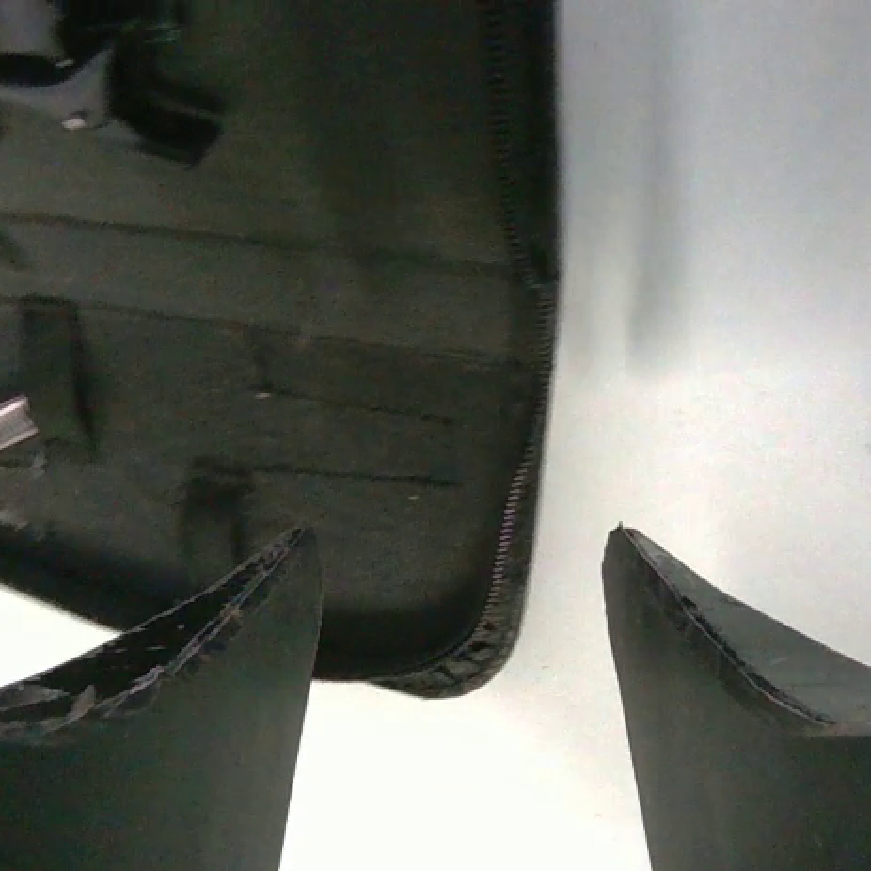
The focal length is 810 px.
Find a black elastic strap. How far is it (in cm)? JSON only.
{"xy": [51, 330], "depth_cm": 20.6}
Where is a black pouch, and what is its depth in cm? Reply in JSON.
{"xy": [162, 215], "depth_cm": 18.2}
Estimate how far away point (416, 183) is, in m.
0.168
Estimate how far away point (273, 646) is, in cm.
11.0
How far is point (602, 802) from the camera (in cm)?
20.7
